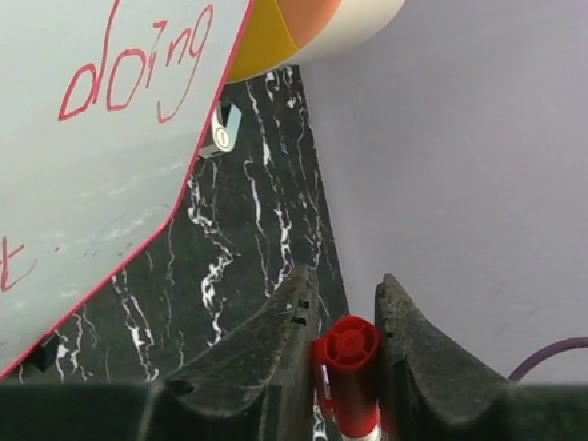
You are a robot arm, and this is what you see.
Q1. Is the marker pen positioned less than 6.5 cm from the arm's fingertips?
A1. yes

